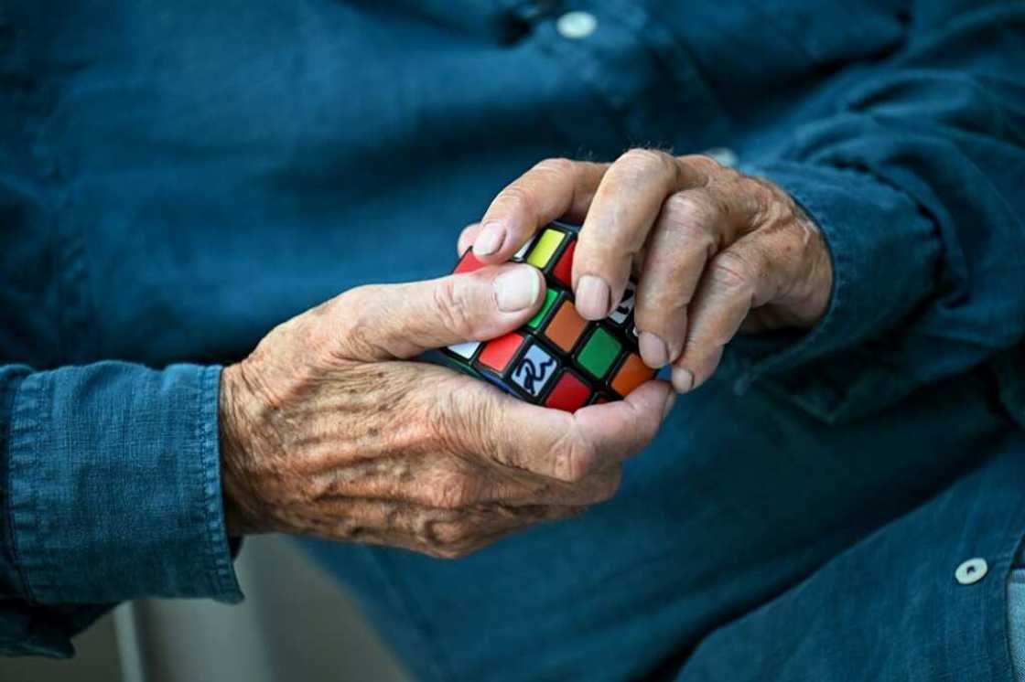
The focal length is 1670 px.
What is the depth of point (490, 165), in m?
0.826
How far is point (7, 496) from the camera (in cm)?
66.6
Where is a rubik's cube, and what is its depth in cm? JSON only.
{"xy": [556, 339], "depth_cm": 62.1}
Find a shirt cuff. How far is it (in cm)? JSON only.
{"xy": [859, 291], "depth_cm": 70.0}
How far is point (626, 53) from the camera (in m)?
0.819
